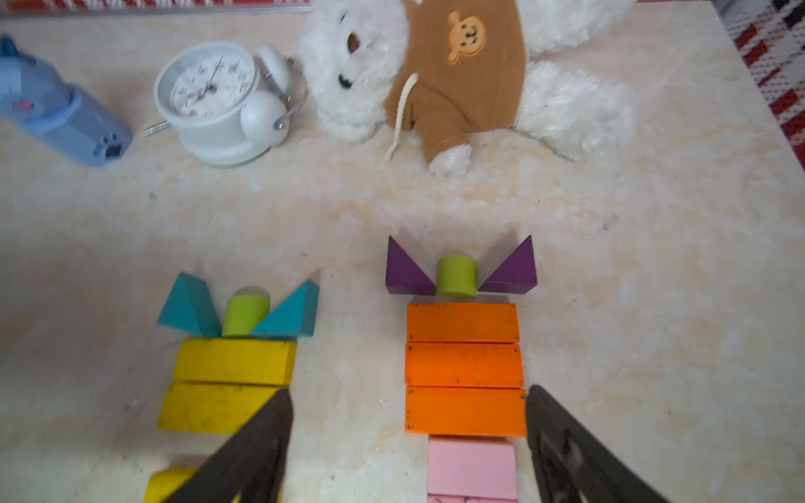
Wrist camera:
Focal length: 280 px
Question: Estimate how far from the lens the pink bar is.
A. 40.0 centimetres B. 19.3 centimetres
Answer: B. 19.3 centimetres

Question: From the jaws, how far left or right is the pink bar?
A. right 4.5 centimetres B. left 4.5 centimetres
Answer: A. right 4.5 centimetres

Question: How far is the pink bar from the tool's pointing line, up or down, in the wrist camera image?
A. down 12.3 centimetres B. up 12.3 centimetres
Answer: A. down 12.3 centimetres

